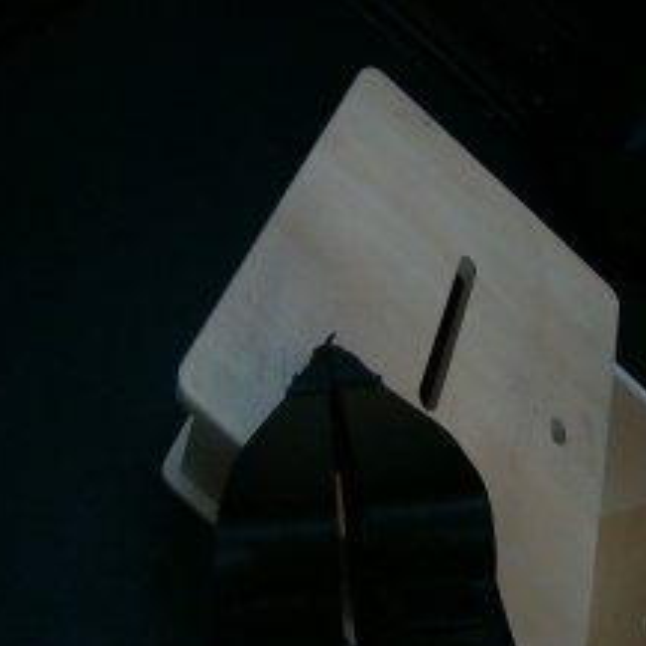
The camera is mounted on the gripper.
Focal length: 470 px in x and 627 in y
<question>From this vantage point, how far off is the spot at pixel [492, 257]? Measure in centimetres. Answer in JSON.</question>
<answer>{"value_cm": 17.7}</answer>
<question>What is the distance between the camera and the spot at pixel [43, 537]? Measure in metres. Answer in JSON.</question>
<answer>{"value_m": 0.214}</answer>
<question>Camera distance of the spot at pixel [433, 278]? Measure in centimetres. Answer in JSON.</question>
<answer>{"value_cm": 16.4}</answer>
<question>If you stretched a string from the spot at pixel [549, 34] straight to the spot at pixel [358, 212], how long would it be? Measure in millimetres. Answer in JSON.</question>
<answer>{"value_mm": 501}</answer>
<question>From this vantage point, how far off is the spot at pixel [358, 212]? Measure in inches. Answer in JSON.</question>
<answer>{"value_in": 6.4}</answer>
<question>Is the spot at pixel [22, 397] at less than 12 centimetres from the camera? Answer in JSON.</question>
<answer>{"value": false}</answer>
